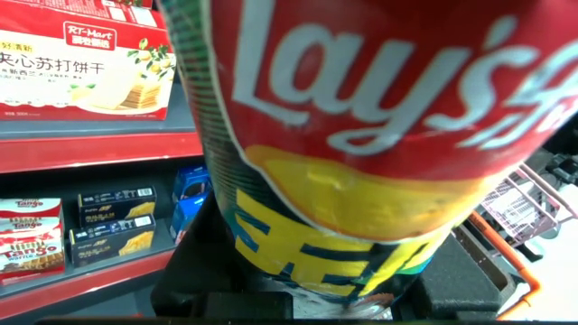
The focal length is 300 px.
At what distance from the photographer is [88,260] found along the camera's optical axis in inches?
24.59

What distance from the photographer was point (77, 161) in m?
0.389

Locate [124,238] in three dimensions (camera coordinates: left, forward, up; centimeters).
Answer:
(34.6, 63.8, -16.8)

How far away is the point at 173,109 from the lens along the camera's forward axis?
485 millimetres

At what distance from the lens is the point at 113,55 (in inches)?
14.07

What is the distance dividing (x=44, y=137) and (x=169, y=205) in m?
0.440

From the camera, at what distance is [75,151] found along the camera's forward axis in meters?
0.384

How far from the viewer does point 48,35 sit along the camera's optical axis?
0.313 meters

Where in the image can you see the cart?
[518,221]

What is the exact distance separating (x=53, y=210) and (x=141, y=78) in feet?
1.186

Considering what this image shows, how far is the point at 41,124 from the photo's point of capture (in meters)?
0.368

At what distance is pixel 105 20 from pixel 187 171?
464 mm

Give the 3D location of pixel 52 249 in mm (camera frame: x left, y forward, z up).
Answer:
(429, 551, -165)

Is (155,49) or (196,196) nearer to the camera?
(155,49)

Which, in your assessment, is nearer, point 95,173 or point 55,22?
point 55,22

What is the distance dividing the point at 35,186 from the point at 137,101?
14.57 inches

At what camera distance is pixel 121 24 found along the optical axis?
0.340 metres

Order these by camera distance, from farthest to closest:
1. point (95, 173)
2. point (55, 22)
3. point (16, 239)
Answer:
point (95, 173), point (16, 239), point (55, 22)
